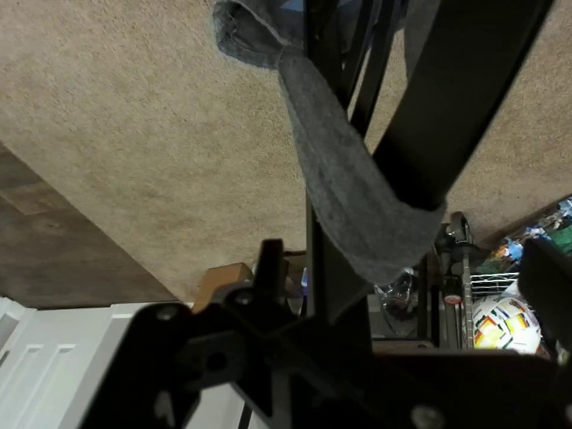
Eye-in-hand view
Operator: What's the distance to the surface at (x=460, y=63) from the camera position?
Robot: 11.9 cm.
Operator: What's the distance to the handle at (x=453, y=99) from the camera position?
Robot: 12.2 cm.
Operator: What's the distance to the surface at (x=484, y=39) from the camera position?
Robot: 10.9 cm.
